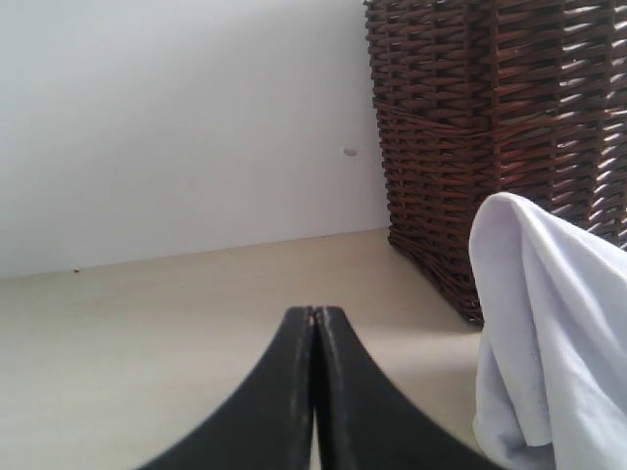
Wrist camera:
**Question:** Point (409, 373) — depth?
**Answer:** Roughly 42.2 cm.

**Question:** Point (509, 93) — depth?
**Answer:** Roughly 37.8 cm.

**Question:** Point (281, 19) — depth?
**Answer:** Roughly 60.6 cm.

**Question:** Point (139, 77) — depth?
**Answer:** Roughly 61.4 cm.

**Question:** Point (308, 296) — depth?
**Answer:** Roughly 56.3 cm.

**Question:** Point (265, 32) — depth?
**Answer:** Roughly 61.0 cm.

